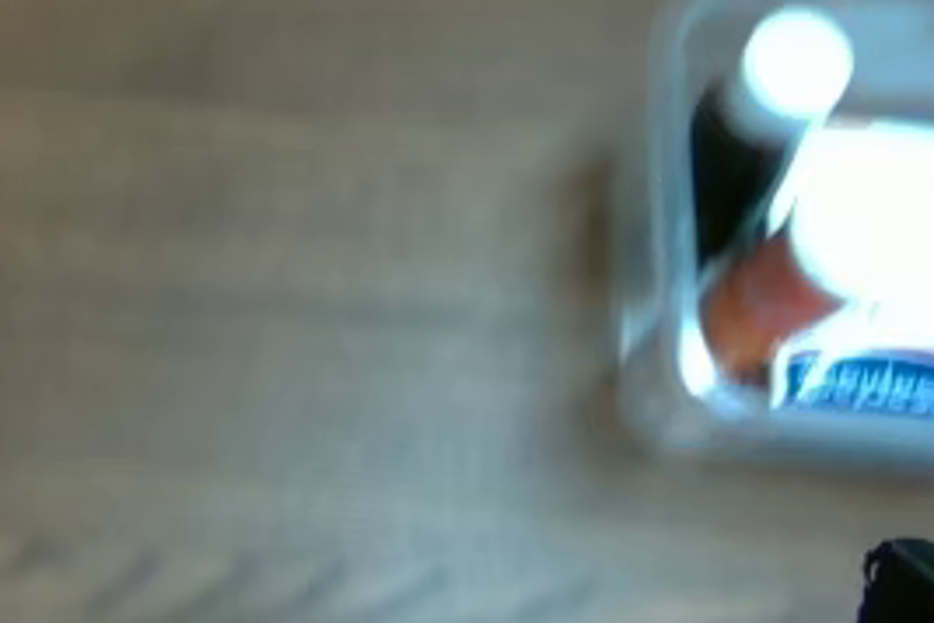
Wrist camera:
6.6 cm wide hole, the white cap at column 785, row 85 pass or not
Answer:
Yes.
